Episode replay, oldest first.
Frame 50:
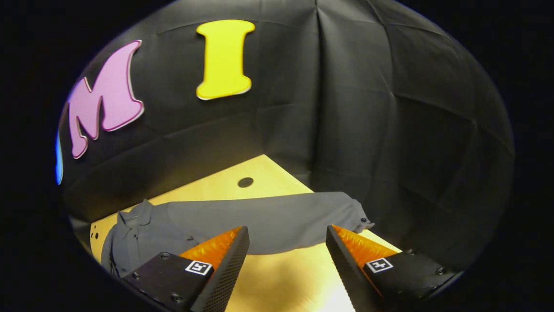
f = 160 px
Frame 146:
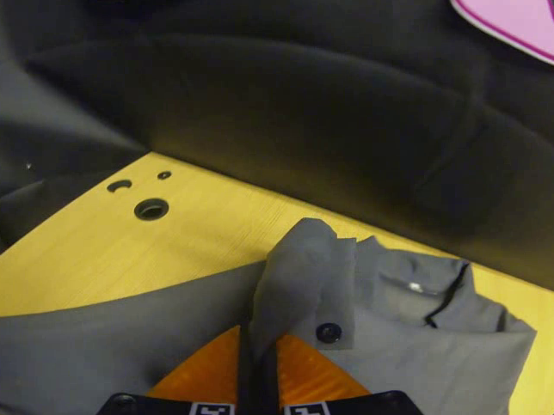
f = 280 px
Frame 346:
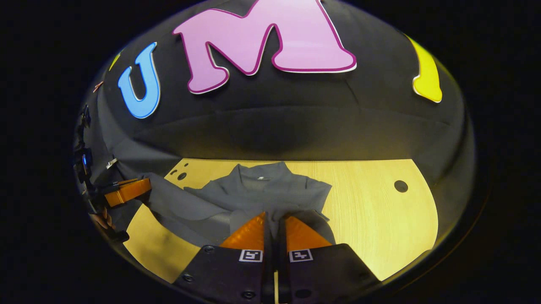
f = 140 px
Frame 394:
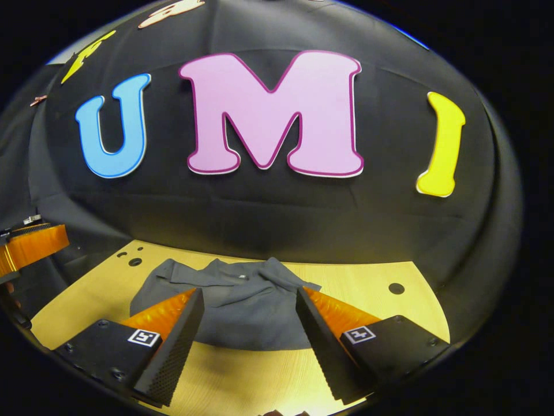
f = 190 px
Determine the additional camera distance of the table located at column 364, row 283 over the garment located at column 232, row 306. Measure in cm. It's 9.1cm farther away.
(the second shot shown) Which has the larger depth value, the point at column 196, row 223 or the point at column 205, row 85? The point at column 196, row 223 is more distant.
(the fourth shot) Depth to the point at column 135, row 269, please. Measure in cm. The point at column 135, row 269 sits about 43.1cm away.
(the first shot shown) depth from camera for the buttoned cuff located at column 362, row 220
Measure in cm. That's 28.4cm.
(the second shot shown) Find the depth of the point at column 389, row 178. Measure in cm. The point at column 389, row 178 sits about 29.7cm away.
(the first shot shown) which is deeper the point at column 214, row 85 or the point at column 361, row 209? The point at column 214, row 85 is more distant.
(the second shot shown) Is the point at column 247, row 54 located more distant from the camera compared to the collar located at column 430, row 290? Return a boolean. False
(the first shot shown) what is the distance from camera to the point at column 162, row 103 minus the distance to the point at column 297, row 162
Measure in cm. My estimate is -40.8cm.
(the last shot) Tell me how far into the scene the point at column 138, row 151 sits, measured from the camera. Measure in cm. About 32.0cm.
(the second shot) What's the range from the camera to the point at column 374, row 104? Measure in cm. Roughly 22.4cm.
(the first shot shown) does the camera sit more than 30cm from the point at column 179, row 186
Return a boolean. True
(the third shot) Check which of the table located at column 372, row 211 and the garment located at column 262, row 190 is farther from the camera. Looks like the garment.
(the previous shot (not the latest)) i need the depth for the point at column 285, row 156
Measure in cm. It's 44.0cm away.
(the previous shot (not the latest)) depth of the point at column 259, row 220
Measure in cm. It's 12.2cm away.
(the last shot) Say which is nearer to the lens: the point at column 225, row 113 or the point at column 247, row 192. The point at column 225, row 113 is closer to the camera.
